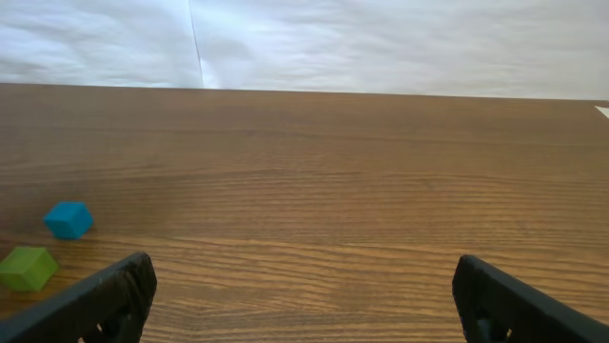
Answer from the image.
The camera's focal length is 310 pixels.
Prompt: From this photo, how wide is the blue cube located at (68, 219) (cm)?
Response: 4.0 cm

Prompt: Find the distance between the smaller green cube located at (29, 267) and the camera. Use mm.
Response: 258 mm

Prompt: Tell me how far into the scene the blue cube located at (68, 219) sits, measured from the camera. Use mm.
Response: 302 mm

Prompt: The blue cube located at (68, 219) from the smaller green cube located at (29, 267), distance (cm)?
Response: 5.5 cm

